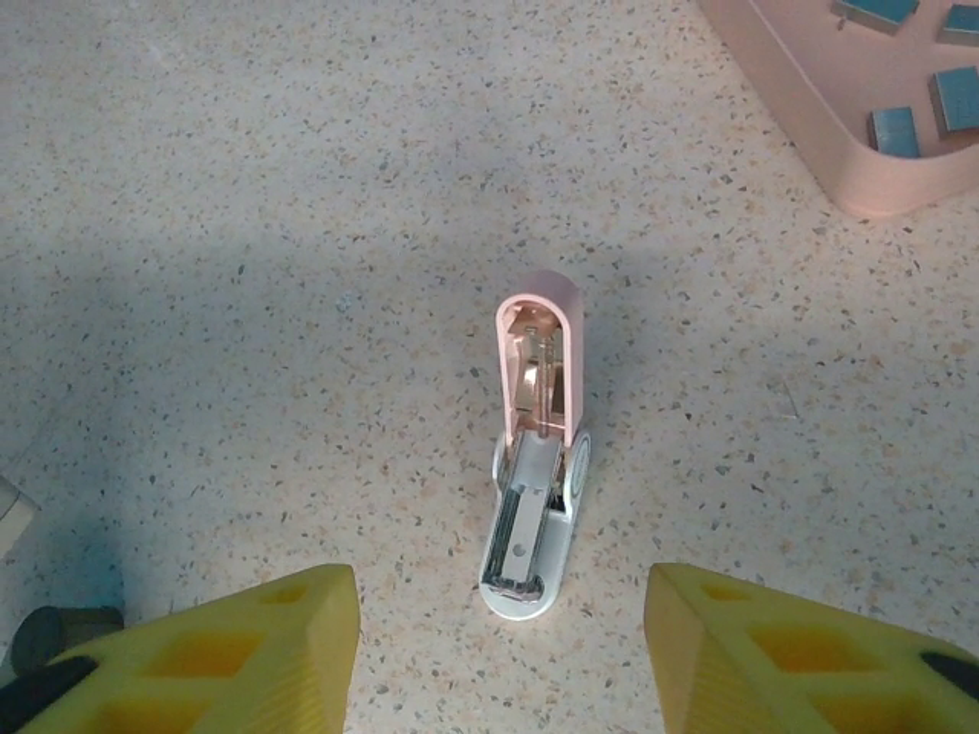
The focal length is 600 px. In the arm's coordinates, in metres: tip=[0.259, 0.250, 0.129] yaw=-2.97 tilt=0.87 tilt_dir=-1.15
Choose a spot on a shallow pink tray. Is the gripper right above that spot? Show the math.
Shallow pink tray: pixel (823, 69)
Where the gripper would land: (600, 601)
Gap right in the picture ~ 0.103 m
Gap up in the picture ~ 0.195 m
Picture right, in the arm's axes = (cos(yaw), sin(yaw)) = (cos(-2.97), sin(-2.97)) = (-0.985, -0.171)
Picture up, in the arm's axes = (-sin(yaw), cos(yaw)) = (0.171, -0.985)
Move = gap right * picture right + gap up * picture up = 0.103 * (-0.985, -0.171) + 0.195 * (0.171, -0.985) = (-0.068, -0.210) m
Goal = tip + move = (0.259, 0.250) + (-0.068, -0.210) = (0.191, 0.040) m
Distance to move = sqrt((-0.068)**2 + (-0.210)**2) = 0.221 m
Lined up (within 0.02 m)? 0.221 >= 0.02, so no
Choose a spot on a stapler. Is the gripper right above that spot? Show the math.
Stapler: pixel (542, 451)
Where the gripper would land: (600, 601)
Gap right in the picture ~ -0.013 m
Gap up in the picture ~ 0.046 m
Picture right, in the arm's axes = (cos(yaw), sin(yaw)) = (cos(-2.97), sin(-2.97)) = (-0.985, -0.171)
Picture up, in the arm's axes = (-sin(yaw), cos(yaw)) = (0.171, -0.985)
Move = gap right * picture right + gap up * picture up = -0.013 * (-0.985, -0.171) + 0.046 * (0.171, -0.985) = (0.021, -0.043) m
Goal = tip + move = (0.259, 0.250) + (0.021, -0.043) = (0.280, 0.207) m
Distance to move = sqrt(0.021**2 + (-0.043)**2) = 0.048 m
Lined up (within 0.02 m)? 0.048 >= 0.02, so no
